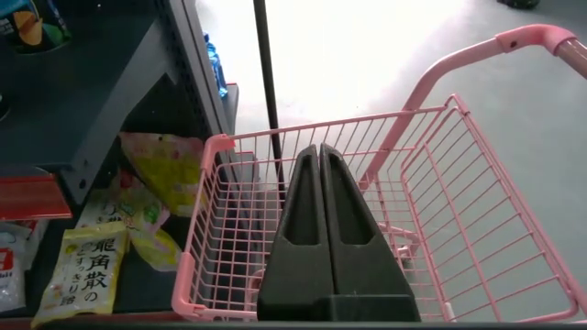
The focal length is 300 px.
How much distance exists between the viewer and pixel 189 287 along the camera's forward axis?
15.13 inches

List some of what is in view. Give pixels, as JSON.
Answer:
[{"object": "cart", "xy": [212, 150]}]

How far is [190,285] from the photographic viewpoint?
15.26 inches

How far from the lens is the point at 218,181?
0.623 meters
